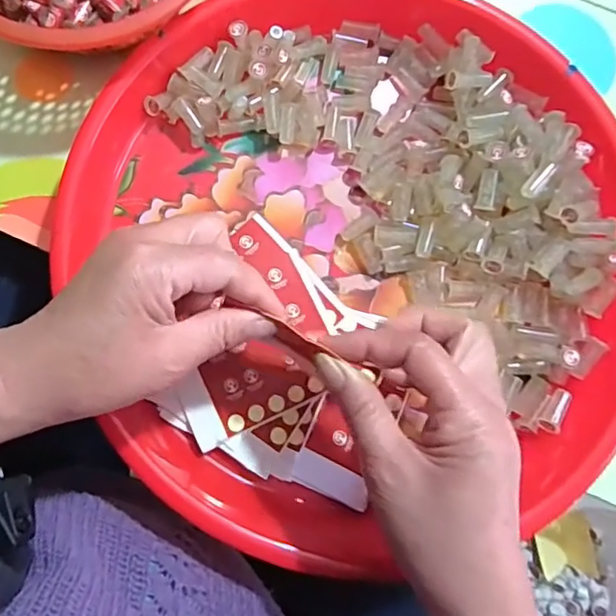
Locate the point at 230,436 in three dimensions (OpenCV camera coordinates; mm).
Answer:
(-47, 69, 329)

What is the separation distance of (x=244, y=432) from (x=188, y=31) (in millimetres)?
238

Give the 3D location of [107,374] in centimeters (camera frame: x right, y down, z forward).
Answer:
(-8.4, 2.6, 22.6)

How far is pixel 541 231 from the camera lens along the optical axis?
35.9 centimetres

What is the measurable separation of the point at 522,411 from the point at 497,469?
125 mm

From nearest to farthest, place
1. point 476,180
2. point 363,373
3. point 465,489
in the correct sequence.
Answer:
point 465,489, point 363,373, point 476,180

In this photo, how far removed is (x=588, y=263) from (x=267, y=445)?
0.698ft

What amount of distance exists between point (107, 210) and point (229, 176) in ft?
0.26

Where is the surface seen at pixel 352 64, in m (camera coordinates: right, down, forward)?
(0.027, -0.160, 0.357)

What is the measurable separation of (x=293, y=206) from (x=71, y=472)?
21.5 centimetres

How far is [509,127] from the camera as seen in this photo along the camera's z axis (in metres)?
0.35

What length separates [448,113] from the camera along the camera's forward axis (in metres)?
0.36

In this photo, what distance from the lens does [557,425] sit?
35.2 cm

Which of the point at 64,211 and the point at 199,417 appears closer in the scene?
the point at 64,211

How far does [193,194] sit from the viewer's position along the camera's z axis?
0.34 meters

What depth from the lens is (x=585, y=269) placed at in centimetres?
36.2

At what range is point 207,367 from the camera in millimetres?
326

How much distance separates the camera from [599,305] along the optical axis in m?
0.36

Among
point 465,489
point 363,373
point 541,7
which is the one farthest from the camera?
point 541,7

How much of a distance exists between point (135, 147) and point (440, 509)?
24.8 centimetres

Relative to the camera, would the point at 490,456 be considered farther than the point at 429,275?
No

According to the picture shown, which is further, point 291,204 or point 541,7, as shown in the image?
point 541,7

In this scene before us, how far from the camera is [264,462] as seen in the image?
33.2 centimetres
